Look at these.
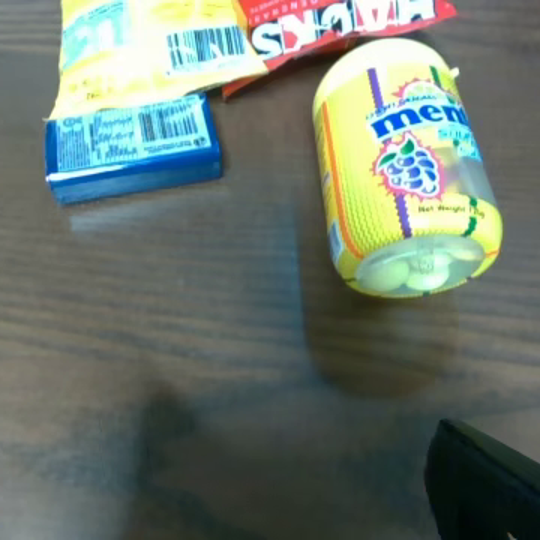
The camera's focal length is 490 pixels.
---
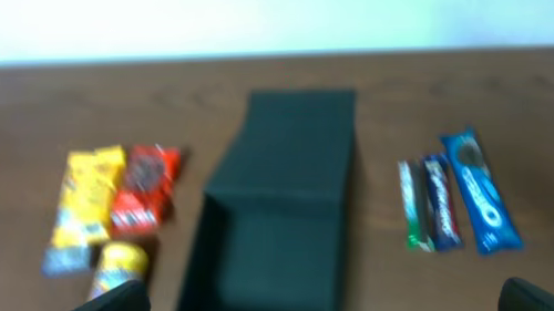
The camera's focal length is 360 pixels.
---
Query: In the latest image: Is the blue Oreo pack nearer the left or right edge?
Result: right
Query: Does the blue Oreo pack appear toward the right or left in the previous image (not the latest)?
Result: left
